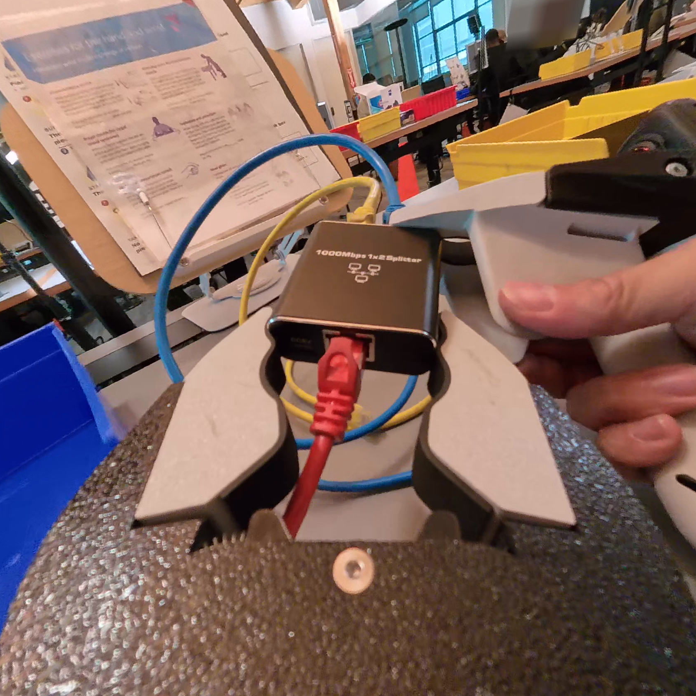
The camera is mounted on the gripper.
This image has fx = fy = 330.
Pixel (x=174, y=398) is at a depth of 8.6 cm.
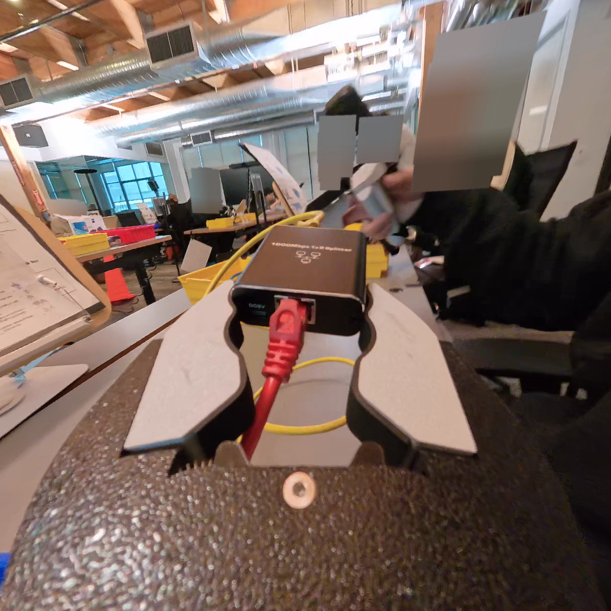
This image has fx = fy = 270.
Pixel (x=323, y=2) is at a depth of 276.4 cm.
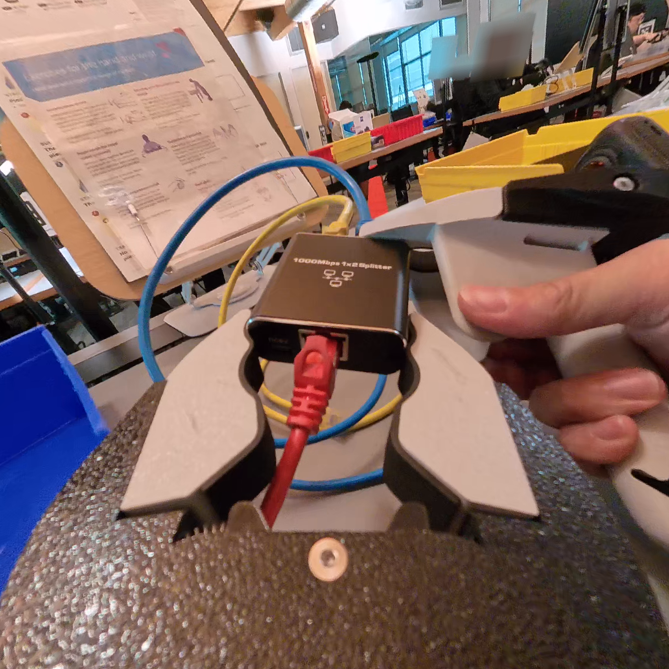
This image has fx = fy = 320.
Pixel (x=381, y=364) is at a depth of 10.9 cm.
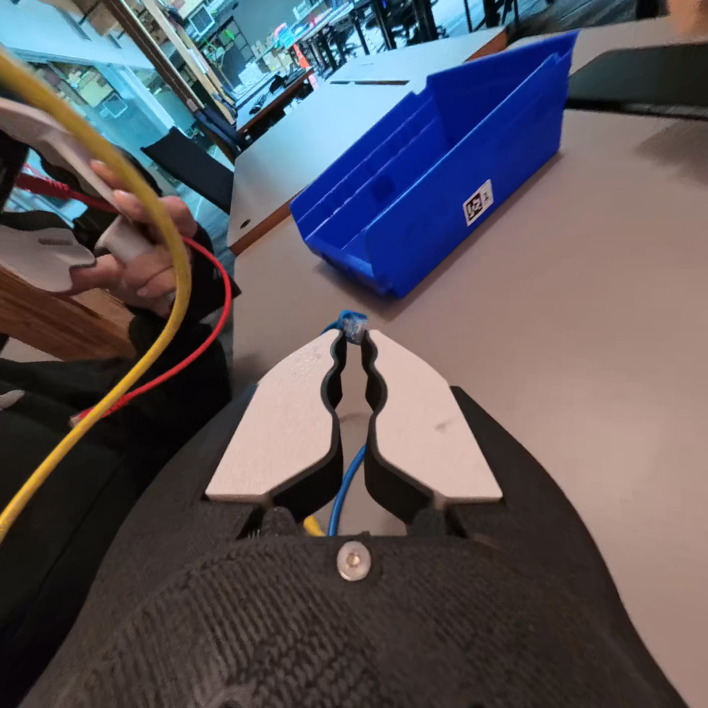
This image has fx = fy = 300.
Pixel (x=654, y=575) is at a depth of 14.6 cm.
